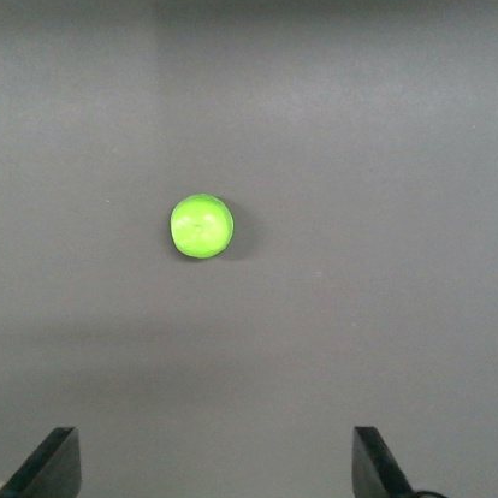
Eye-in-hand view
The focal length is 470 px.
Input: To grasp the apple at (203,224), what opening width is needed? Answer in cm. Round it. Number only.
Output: 8
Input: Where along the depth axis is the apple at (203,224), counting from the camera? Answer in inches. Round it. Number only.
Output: 21
